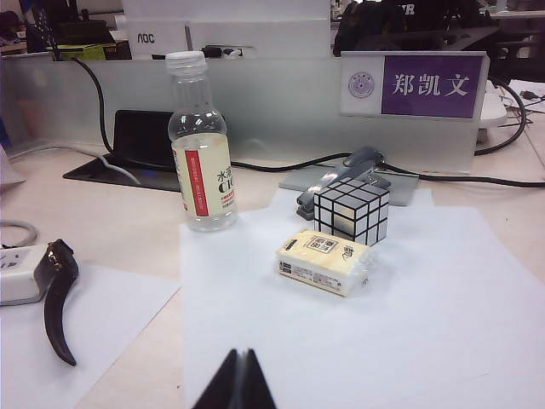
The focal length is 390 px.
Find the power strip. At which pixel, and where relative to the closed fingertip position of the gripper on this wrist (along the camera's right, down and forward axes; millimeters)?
[16,270], offset (-237, 26, 271)

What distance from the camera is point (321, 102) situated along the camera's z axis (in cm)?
59.1

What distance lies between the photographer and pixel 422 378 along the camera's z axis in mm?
277

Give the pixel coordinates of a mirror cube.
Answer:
(351, 210)

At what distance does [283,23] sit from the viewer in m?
0.682

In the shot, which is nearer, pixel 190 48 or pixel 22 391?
pixel 22 391

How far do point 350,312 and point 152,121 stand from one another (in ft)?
1.660

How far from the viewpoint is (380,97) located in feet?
1.811

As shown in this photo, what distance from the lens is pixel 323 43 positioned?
67.7cm

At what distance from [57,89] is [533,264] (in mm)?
832

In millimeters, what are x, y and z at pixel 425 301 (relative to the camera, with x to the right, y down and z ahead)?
(131, 87, 345)

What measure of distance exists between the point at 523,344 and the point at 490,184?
294 millimetres

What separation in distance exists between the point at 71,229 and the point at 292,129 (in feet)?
1.158

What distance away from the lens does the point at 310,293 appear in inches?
14.29

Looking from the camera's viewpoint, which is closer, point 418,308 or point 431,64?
point 418,308

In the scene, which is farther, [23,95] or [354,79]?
[23,95]

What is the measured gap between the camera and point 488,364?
0.284 meters

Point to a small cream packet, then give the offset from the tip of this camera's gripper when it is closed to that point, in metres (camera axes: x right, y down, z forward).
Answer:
(325, 262), offset (0.053, 0.017, 0.260)

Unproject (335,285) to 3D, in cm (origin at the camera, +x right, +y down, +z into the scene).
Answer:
(5.3, 7.5, 35.4)

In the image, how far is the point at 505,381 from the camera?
271mm
